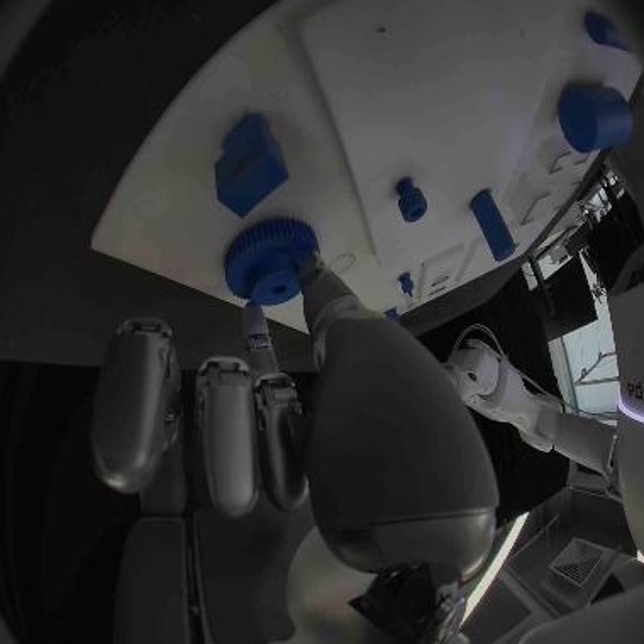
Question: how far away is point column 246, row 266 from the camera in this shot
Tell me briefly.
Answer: 12.0 cm or so.

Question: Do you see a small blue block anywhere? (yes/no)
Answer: Yes.

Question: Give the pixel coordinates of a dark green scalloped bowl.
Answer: I can't answer that: there isn't a dark green scalloped bowl in the photo.

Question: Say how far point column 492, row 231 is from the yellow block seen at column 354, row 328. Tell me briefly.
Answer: I can't spot any yellow block.

